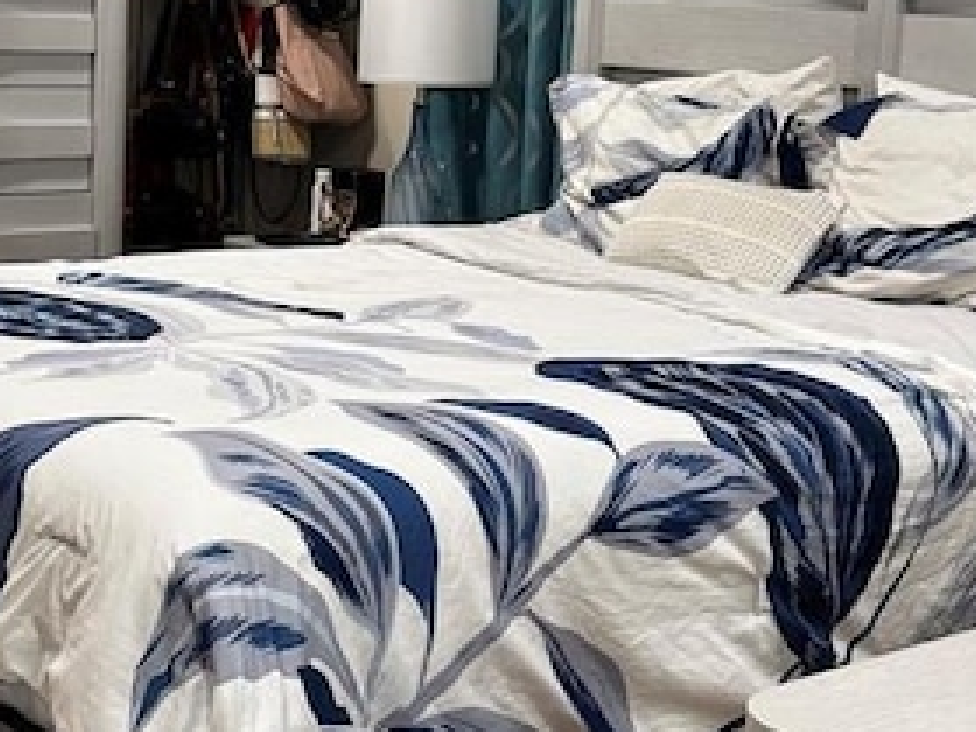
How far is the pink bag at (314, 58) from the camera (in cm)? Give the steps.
Edges: (287, 3), (334, 128)
Real span ≈ 32.2 cm
Apparent span = √((334 − 287)² + (128 − 3)²) = 134 px
Focal length ≈ 2150 px
Depth = focal length × real span ÷ apparent span = 2150 × 32.2 ÷ 134 = 516.6 cm
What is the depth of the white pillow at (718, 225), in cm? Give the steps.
Edges: (620, 217), (818, 246)
Real span ≈ 34.7 cm
Apparent span = √((818 − 620)² + (246 − 217)²) = 200 px
Depth = focal length × real span ÷ apparent span = 2150 × 34.7 ÷ 200 = 373.0 cm
